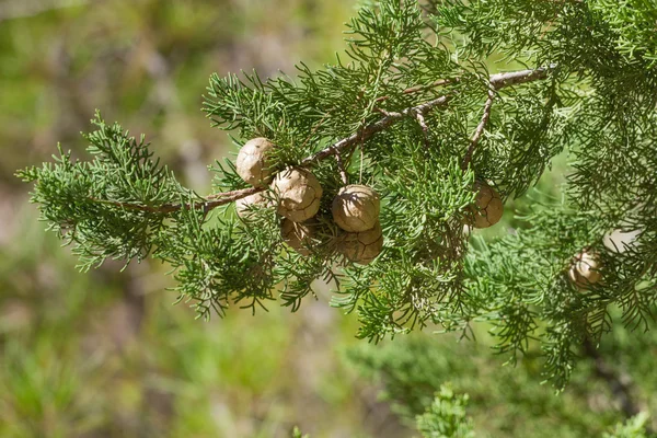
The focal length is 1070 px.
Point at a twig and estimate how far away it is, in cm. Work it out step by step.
Position in the image: (342, 145)
Edge pixels: (92, 200), (552, 66)
Apparent span = √((552 − 92)² + (200 − 66)²) = 479 px
Real span ≈ 25.3 cm
Distance = focal length × real span ÷ apparent span = 1070 × 25.3 ÷ 479 = 56.5 cm
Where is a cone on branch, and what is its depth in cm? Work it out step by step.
Position in the image: (297, 194)
Edge pixels: (289, 169), (306, 219)
Apparent span = √((306 − 289)² + (219 − 169)²) = 53 px
Real span ≈ 2.6 cm
Distance = focal length × real span ÷ apparent span = 1070 × 2.6 ÷ 53 = 52.5 cm
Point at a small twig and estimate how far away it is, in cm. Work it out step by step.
Position in the image: (480, 128)
Edge pixels: (463, 169), (494, 91)
Apparent span = √((494 − 463)² + (169 − 91)²) = 84 px
Real span ≈ 4.3 cm
Distance = focal length × real span ÷ apparent span = 1070 × 4.3 ÷ 84 = 54.8 cm
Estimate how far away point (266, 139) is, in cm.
53.7
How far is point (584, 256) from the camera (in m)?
0.642
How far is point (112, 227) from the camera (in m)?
0.528
